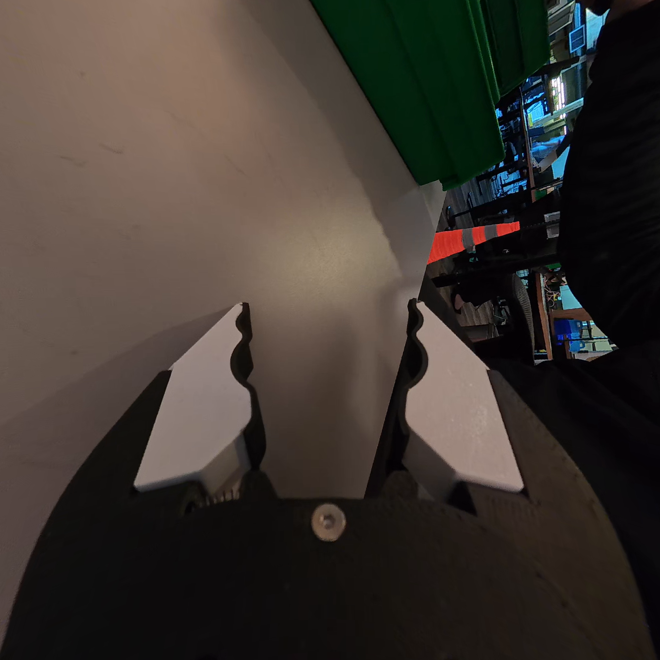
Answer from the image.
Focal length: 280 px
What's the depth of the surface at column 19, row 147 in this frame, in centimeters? It's about 9.2 centimeters away.
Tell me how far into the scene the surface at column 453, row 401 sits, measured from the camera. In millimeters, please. Its depth is about 77 millimeters.
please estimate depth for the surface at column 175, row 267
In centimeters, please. Maybe 12.6 centimeters.
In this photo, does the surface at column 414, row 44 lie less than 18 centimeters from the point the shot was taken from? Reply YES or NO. NO
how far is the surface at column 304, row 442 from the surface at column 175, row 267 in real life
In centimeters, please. 12.3 centimeters
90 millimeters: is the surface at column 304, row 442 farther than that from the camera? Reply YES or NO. YES
